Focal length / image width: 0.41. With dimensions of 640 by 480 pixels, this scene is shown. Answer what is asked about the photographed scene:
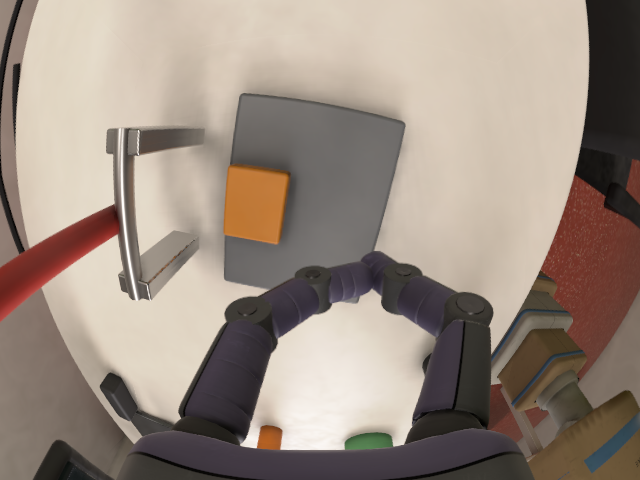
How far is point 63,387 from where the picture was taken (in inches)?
53.66

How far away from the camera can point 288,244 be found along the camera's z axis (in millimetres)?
234

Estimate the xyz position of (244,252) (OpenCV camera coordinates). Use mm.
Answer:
(-71, 12, 238)

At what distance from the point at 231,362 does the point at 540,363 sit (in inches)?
27.23

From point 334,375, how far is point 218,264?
0.216m

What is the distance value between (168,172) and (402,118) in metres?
0.228

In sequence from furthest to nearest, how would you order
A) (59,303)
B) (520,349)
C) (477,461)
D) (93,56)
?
(520,349) → (59,303) → (93,56) → (477,461)

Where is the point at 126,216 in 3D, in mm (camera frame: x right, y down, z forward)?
(-117, -14, 129)

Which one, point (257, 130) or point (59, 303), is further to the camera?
point (59, 303)

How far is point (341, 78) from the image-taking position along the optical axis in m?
0.194

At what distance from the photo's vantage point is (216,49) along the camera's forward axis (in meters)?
0.181

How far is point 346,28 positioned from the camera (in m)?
0.175

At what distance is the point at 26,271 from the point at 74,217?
0.926 ft

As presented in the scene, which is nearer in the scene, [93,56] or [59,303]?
[93,56]

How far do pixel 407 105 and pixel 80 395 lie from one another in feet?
11.320

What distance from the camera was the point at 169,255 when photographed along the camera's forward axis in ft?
0.614

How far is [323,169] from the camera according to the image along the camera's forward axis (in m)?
0.208

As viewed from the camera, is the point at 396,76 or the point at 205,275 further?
the point at 205,275

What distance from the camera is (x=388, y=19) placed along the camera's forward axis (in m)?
0.169

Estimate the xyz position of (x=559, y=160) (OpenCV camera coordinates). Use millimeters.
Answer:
(282, -94, 207)

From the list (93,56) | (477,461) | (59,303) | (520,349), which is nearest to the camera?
(477,461)

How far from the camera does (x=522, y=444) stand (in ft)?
7.130

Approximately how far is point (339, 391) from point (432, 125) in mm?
364
